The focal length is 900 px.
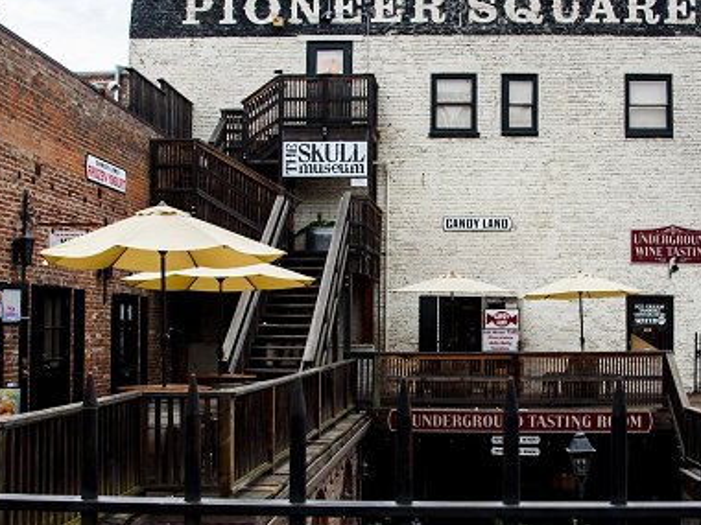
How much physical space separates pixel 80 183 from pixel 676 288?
44.8 ft

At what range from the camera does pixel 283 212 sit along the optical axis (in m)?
18.3

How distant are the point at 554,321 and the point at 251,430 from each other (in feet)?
45.3

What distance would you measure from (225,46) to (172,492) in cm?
1631

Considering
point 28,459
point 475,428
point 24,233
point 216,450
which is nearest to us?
point 28,459

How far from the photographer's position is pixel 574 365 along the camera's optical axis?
16.2m

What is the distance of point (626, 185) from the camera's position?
20990 mm

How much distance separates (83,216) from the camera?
13959 millimetres

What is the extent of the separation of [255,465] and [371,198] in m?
13.0

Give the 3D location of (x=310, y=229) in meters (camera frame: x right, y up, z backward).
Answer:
(-0.84, 0.72, -19.95)

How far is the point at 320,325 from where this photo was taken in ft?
44.9

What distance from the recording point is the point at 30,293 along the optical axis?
12544 millimetres

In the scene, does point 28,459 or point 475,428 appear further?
point 475,428

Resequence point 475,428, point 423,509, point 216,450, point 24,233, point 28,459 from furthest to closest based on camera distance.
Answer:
point 475,428 > point 24,233 > point 216,450 > point 28,459 > point 423,509

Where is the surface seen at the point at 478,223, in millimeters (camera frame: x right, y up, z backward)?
(3073, 928, -21367)

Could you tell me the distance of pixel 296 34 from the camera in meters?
22.4

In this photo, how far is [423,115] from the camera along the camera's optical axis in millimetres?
21750

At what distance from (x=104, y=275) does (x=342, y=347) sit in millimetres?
4463

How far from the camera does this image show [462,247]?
21.4m

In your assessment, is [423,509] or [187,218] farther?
[187,218]

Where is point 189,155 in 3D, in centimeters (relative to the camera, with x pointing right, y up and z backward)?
(-283, 189, -1651)

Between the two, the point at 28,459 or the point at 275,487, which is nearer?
the point at 28,459

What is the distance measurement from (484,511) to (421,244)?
19.6 meters
